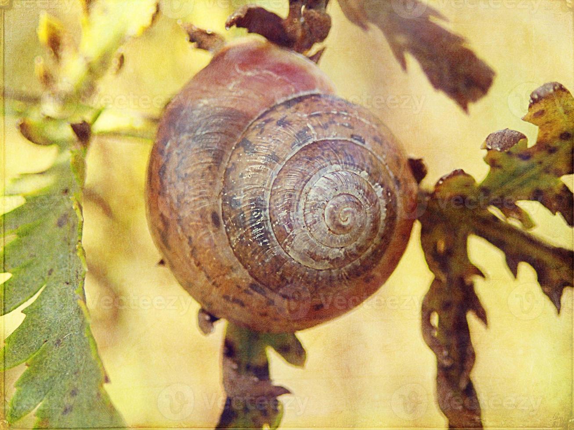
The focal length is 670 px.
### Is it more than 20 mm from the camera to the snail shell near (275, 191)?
yes

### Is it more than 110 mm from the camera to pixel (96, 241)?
no

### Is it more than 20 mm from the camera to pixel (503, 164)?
yes

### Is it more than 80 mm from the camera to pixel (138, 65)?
no

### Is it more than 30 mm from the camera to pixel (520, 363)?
yes

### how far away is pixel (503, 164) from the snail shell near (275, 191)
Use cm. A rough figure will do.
2 cm

